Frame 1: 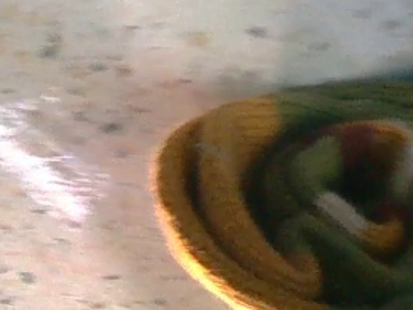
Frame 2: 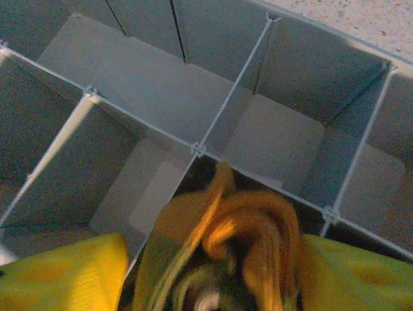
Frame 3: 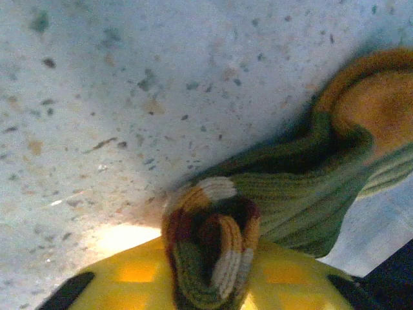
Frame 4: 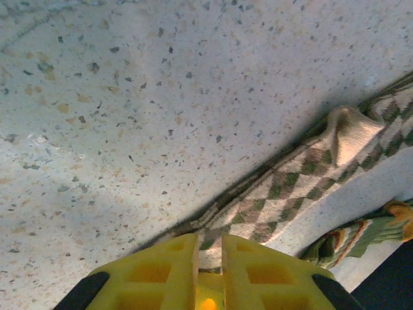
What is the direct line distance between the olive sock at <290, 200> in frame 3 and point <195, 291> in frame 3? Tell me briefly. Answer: I get 40 mm.
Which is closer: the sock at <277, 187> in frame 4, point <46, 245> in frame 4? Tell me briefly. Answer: The nearer one is point <46, 245> in frame 4.
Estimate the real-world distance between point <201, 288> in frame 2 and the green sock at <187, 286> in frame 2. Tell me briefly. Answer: About 4 mm.
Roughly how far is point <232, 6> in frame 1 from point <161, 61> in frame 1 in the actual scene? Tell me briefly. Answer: The distance is about 17 mm.
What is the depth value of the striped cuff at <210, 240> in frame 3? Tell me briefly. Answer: Around 72 mm.
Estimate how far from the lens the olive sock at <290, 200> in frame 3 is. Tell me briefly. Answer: The olive sock at <290, 200> in frame 3 sits about 81 mm away.
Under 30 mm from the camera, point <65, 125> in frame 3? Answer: nope
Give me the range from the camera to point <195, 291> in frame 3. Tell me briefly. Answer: Roughly 62 mm from the viewpoint.
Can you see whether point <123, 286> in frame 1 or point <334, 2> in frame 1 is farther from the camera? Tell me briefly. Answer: Point <123, 286> in frame 1, I'd say.
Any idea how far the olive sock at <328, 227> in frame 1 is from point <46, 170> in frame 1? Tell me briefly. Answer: Roughly 59 mm.
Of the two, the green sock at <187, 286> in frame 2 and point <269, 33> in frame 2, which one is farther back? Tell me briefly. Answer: Farther: point <269, 33> in frame 2
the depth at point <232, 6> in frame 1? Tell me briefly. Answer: Close to 110 mm.
